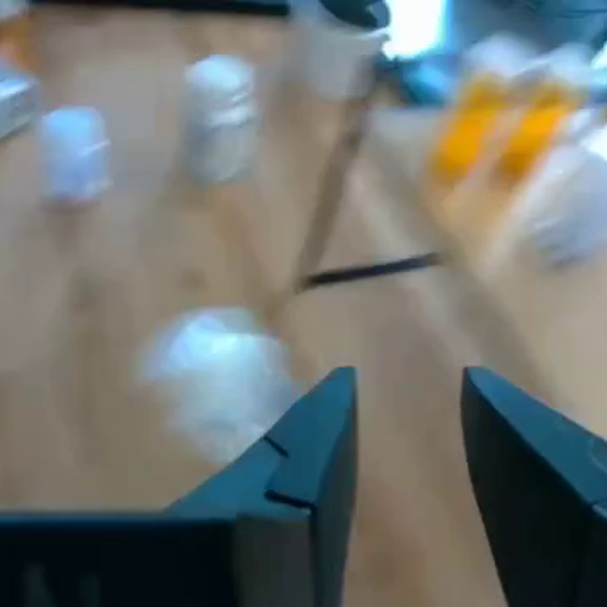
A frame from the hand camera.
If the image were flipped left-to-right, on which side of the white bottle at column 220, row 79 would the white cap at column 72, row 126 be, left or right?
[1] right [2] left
1
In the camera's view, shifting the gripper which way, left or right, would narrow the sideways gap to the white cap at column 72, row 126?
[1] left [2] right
1
